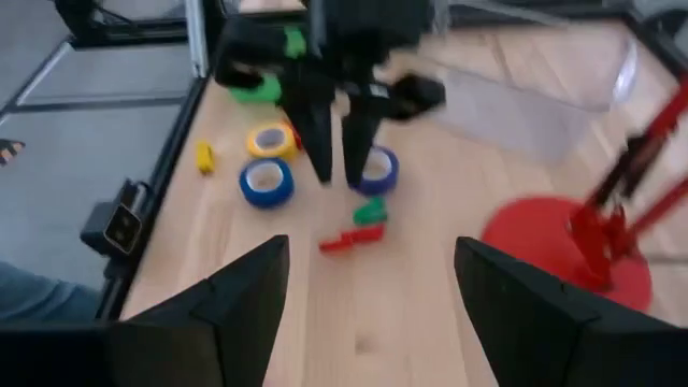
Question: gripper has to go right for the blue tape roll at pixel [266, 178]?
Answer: no

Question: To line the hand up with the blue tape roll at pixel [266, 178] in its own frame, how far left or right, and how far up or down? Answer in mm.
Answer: left 101 millimetres and down 74 millimetres

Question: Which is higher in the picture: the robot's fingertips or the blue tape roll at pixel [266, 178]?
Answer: the blue tape roll at pixel [266, 178]

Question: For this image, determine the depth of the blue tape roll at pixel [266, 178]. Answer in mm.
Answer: about 410 millimetres

